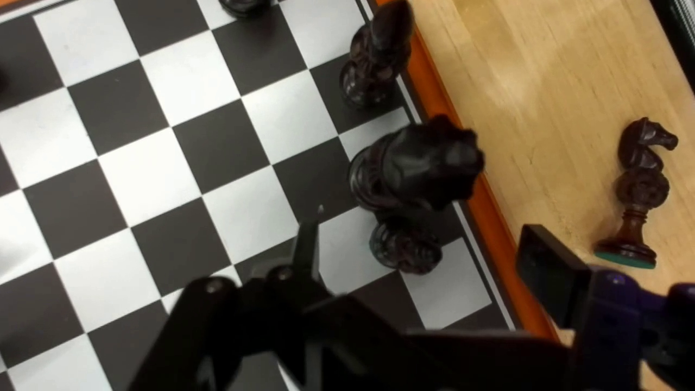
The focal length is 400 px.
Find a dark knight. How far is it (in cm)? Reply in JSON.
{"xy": [643, 184], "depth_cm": 23.8}
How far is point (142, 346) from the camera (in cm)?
20.3
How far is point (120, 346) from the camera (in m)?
0.20
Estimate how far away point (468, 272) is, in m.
0.22
